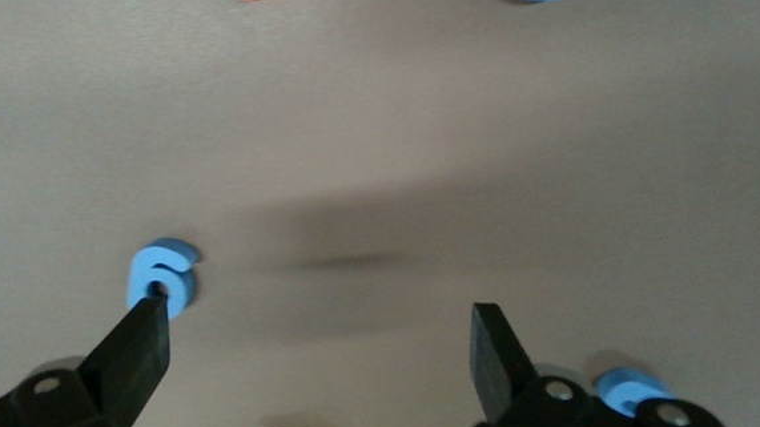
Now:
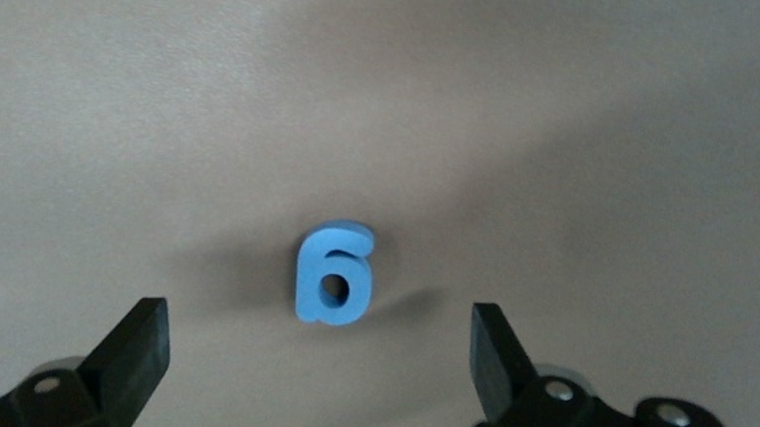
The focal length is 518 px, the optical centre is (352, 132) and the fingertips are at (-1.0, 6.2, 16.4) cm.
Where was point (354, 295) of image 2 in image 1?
[172, 299]
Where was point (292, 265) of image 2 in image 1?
[131, 267]
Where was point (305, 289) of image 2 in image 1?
[134, 289]
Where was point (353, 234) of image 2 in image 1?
[175, 254]
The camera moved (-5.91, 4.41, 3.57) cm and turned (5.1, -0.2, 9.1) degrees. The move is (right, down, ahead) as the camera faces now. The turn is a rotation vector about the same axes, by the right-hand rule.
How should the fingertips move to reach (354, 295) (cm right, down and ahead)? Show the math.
Match in image 1: (172, 299)
Lens distortion: small
Corrected for the turn = (172, 299) rotated by (-5.1, 0.2, -9.1) degrees = (201, 379)
Shift in x = 201 - 354 = -153 px
Pixels from centre = 201 - 352 = -151 px
Depth = (focal length · move right - pixels from centre · move ahead) / shift = (518 · (-5.91) - (-151) · 3.57) / (-153) = (-3061.38 - (-539.07)) / (-153) = -2522.31 / (-153) = 16.5 cm
Right of the camera = (x - centre x) · depth / focal length = (354 - 352) · 16.5 / 518 = 0.1 cm
Down from the camera = (y - centre y) · depth / focal length = (295 - 132) · 16.5 / 518 = 5.2 cm
From the fingertips = (right, down, depth) - fingertips = (0.1, 5.2, 16.5) - (-1.0, 6.2, 16.4) = (1.1, -1.0, 0.1) cm
Between the fingers? yes
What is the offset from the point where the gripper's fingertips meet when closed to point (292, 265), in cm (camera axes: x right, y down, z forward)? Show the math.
Match in image 1: (131, 267)
Lens distortion: small
Corrected for the turn = (131, 267) rotated by (-5.1, 0.2, -9.1) degrees = (155, 352)
Shift in x = 155 - 292 = -137 px
Pixels from centre = 155 - 352 = -197 px
Depth = (focal length · move right - pixels from centre · move ahead) / shift = (518 · (-5.91) - (-197) · 3.57) / (-137) = (-3061.38 - (-703.29)) / (-137) = -2358.09 / (-137) = 17.2 cm
Right of the camera = (x - centre x) · depth / focal length = (292 - 352) · 17.2 / 518 = -2.0 cm
Down from the camera = (y - centre y) · depth / focal length = (265 - 132) · 17.2 / 518 = 4.4 cm
From the fingertips = (right, down, depth) - fingertips = (-2.0, 4.4, 17.2) - (-1.0, 6.2, 16.4) = (-1.0, -1.8, 0.8) cm
Between the fingers? maybe
